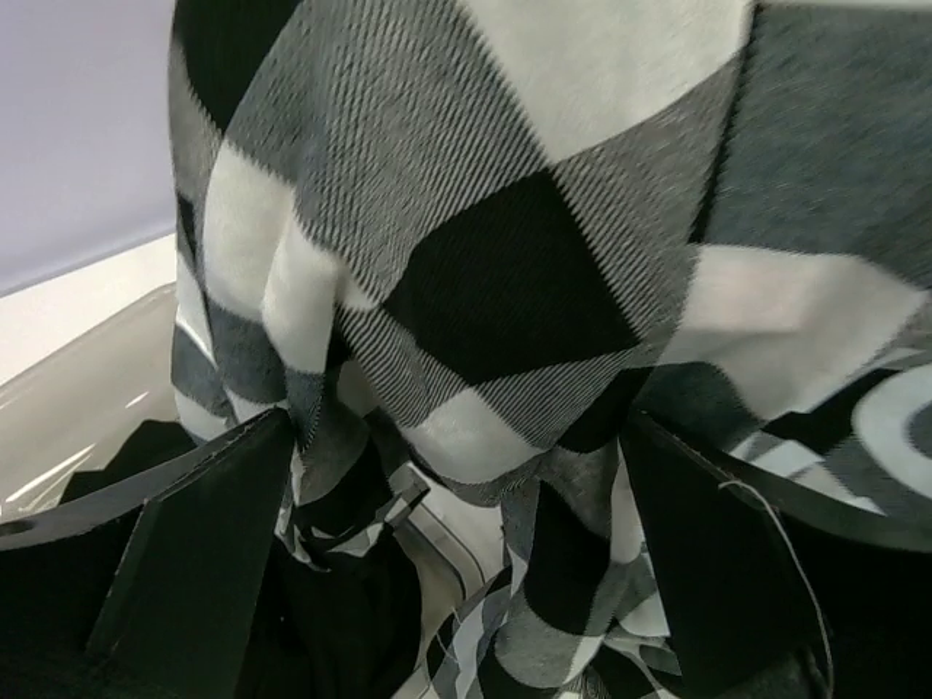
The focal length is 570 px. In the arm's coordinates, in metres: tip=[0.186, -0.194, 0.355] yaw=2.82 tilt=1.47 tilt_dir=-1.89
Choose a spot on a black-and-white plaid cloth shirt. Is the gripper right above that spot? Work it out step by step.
Black-and-white plaid cloth shirt: pixel (481, 219)
Where the gripper would land: (460, 428)
Gap right in the image ≈ 0.008 m
Gap up in the image ≈ 0.003 m
Image right, in the arm's axes = (cos(yaw), sin(yaw)) = (cos(2.82), sin(2.82)) = (-0.949, 0.316)
Image up, in the arm's axes = (-sin(yaw), cos(yaw)) = (-0.316, -0.949)
Move = gap right × image right + gap up × image up = 0.008 × (-0.949, 0.316) + 0.003 × (-0.316, -0.949) = (-0.009, 0.000) m
Target = tip + move = (0.186, -0.194) + (-0.009, 0.000) = (0.177, -0.194) m
Distance to move = √((-0.009)² + 0.000²) = 0.009 m
Lined up (within 0.02 m)? 0.009 < 0.02, so yes
